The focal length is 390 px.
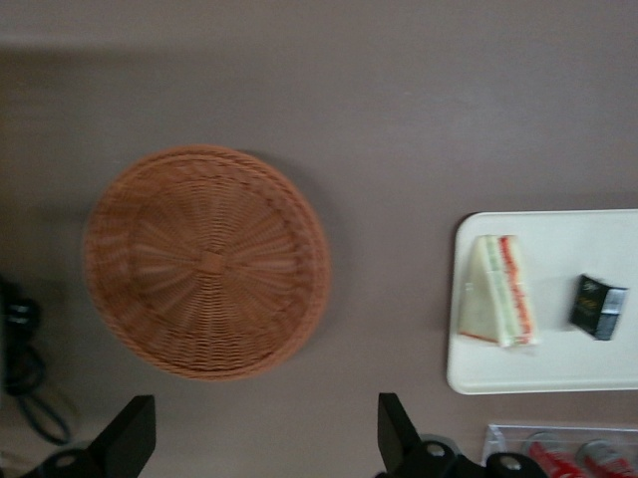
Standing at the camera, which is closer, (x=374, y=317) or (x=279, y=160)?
(x=279, y=160)

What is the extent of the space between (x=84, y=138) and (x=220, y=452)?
0.479 metres

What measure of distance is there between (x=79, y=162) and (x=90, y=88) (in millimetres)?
93

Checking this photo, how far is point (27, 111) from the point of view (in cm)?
47.4

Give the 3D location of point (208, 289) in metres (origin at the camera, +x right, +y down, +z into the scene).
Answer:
(-0.149, 0.060, 0.511)

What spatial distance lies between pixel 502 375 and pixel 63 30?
2.382ft

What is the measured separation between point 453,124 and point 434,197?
0.093 metres

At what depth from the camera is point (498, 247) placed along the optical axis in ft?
1.668

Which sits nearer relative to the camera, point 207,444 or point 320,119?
point 320,119

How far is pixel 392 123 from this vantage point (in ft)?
1.581

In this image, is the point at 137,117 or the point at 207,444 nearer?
the point at 137,117

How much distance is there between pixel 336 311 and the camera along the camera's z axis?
20.97 inches

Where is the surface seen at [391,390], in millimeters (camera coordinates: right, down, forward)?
(101, 213, 559)

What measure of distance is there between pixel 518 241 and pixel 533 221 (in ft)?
0.104

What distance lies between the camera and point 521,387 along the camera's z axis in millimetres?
557

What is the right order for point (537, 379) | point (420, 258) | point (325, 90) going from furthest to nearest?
1. point (537, 379)
2. point (420, 258)
3. point (325, 90)

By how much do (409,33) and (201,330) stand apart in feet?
1.498

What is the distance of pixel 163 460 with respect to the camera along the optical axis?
0.579 metres

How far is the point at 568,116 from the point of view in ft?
1.580

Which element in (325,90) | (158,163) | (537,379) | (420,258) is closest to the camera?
(158,163)

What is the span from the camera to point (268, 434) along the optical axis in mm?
572

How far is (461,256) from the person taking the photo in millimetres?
515

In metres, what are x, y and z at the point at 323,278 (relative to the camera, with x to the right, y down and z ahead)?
(0.002, 0.042, 0.477)
